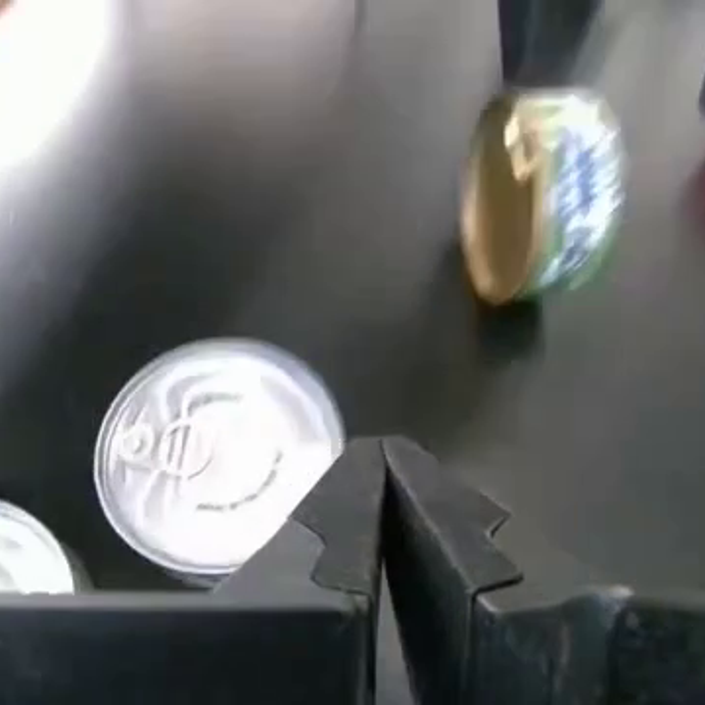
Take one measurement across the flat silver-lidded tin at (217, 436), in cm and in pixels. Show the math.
Physical span ≈ 8.6 cm
Edges: (130, 543), (287, 353)
Apparent span = √((287 − 130)² + (543 − 353)²) = 246 px
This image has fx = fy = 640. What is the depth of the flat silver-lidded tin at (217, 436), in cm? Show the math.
Depth = focal length × physical span ÷ apparent span = 640 × 8.6 ÷ 246 = 22.4 cm
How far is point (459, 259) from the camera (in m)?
0.304
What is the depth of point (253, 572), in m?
0.061
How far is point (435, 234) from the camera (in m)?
0.311
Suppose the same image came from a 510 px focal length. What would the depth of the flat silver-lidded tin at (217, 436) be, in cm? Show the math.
Depth = focal length × physical span ÷ apparent span = 510 × 8.6 ÷ 246 = 17.8 cm
